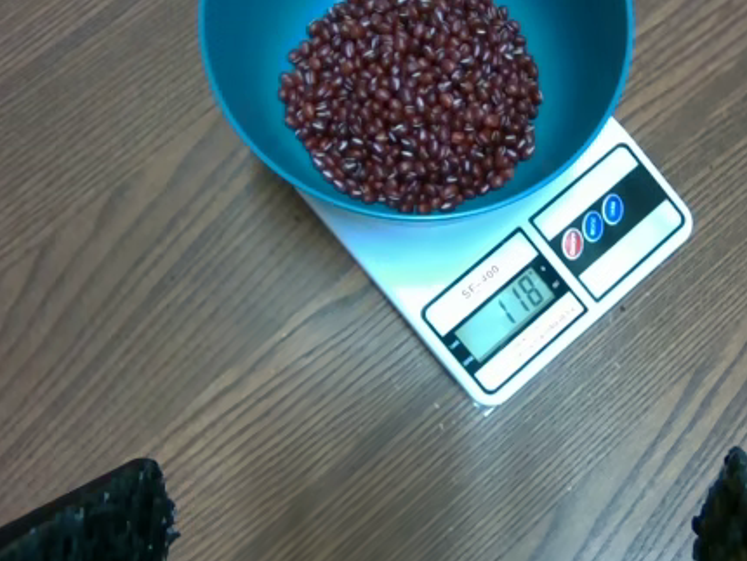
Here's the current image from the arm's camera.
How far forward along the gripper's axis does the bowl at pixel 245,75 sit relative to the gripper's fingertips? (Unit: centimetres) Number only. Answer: 18
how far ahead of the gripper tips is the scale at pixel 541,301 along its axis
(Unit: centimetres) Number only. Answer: 19
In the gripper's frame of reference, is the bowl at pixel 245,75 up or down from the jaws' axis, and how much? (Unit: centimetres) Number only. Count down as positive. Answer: -5
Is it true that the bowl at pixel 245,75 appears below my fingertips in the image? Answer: no
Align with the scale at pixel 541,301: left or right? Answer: right
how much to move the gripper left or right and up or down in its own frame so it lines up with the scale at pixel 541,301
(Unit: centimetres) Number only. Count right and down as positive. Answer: [5, 6]
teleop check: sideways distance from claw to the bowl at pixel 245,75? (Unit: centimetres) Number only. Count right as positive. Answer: -8
